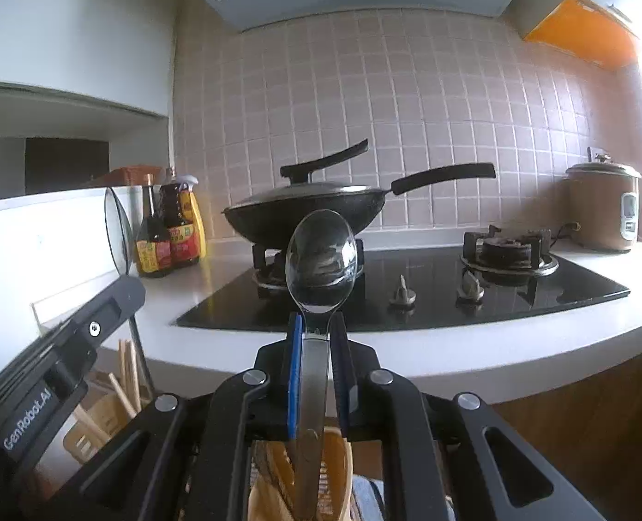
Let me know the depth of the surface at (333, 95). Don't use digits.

seventy-two centimetres

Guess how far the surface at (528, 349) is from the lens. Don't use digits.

twenty-two centimetres

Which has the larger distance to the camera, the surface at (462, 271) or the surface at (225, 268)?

the surface at (225, 268)

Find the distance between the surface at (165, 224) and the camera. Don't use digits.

seventy centimetres

